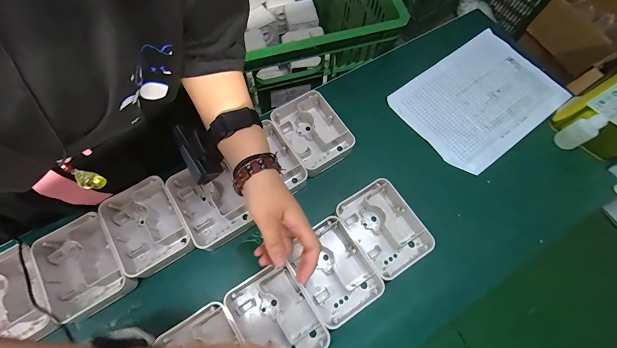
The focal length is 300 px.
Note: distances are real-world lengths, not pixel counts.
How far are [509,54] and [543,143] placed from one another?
18.7 cm

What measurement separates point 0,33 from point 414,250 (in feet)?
1.577

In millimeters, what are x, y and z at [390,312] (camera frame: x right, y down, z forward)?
(125, 210, 455)

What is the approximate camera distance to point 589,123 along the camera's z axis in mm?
471

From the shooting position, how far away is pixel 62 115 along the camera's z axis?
0.211 meters

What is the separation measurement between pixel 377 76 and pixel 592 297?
0.560 m

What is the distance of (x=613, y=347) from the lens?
1.815ft

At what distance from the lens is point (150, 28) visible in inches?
9.11

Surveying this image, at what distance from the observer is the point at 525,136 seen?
0.533m

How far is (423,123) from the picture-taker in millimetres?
539

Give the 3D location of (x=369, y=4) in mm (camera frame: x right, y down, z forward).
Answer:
(139, -385, 683)

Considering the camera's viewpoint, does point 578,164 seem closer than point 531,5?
Yes

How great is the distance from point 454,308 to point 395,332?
95 mm

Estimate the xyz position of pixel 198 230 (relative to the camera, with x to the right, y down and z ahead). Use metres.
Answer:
(-0.170, 0.086, 0.462)

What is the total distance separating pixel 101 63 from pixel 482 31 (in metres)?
0.660

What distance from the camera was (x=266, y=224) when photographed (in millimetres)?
306

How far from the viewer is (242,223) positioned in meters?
0.475

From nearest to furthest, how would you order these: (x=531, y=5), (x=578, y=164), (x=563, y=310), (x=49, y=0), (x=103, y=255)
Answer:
(x=49, y=0) → (x=103, y=255) → (x=578, y=164) → (x=563, y=310) → (x=531, y=5)

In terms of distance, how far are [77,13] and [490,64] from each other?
639 millimetres

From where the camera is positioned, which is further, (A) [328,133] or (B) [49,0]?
(A) [328,133]

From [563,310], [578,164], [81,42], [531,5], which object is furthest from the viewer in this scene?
[531,5]

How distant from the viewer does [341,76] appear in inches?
23.71

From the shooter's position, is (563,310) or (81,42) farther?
(563,310)
